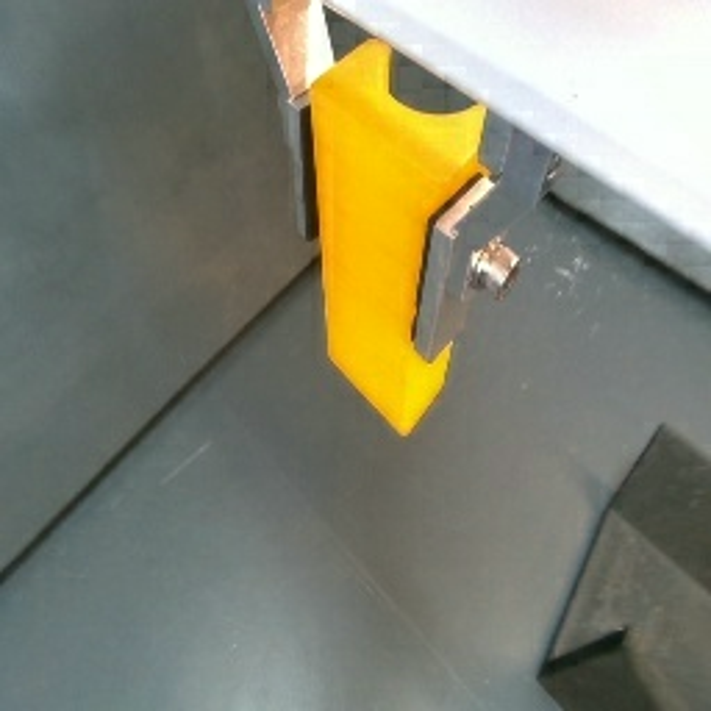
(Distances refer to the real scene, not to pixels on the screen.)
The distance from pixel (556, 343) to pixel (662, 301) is eighty-four millimetres.
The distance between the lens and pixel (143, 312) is two hundred thirty-six millimetres.
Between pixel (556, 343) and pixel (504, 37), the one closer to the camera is pixel (504, 37).
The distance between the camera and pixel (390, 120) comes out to one hundred twenty millimetres.
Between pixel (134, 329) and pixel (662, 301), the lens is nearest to pixel (134, 329).
